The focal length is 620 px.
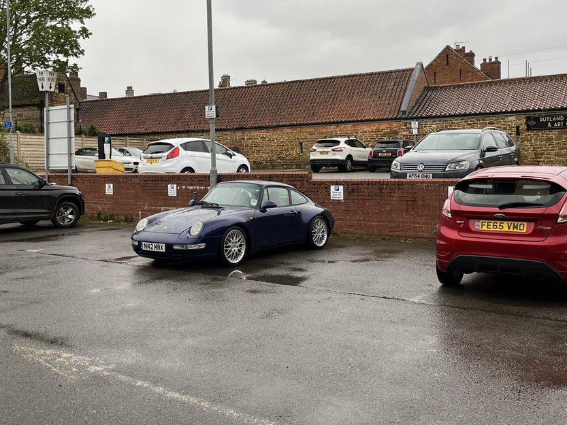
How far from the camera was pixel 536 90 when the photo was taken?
33.9 meters

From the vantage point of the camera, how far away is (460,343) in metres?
5.64

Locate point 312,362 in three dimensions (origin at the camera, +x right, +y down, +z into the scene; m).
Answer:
(0.22, 1.19, 5.01)

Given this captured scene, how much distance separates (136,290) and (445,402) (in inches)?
178

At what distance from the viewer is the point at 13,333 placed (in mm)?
5753

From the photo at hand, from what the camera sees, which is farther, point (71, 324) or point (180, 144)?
point (180, 144)

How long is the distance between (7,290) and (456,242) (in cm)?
560

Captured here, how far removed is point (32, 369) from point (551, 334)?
4.56m

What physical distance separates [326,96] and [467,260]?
32.4 metres

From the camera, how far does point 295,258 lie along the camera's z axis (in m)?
10.3

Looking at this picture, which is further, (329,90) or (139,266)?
(329,90)

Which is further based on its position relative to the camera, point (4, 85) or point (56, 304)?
point (4, 85)

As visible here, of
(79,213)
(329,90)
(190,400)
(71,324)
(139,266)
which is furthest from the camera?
(329,90)

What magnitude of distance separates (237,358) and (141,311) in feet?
6.43

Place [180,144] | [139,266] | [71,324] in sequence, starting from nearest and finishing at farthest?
[71,324], [139,266], [180,144]

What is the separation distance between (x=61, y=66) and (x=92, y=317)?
1459 inches

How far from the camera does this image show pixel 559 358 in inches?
207

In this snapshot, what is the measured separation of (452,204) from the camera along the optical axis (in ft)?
24.6

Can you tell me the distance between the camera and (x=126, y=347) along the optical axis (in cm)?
536

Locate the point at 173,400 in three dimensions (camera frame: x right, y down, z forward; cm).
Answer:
(-74, 126, 417)

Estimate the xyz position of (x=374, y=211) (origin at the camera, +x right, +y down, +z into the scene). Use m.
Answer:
(1.87, -0.04, 12.97)

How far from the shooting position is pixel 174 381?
454cm

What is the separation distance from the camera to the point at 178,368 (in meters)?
4.82
